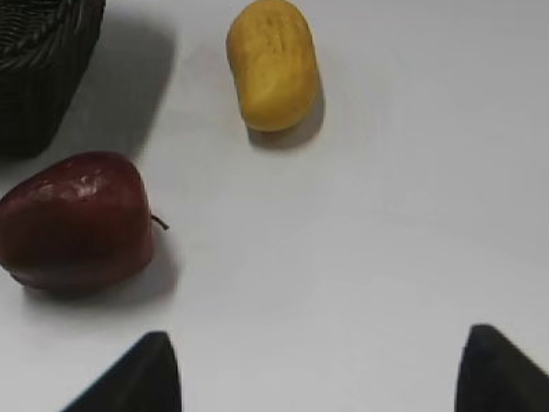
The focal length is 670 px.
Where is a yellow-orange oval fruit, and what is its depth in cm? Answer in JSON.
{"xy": [274, 62], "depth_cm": 45.3}
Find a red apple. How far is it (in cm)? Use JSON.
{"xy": [72, 221], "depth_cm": 33.8}
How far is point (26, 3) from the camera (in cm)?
52.4
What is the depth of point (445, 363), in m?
0.377
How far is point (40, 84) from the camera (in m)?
0.378
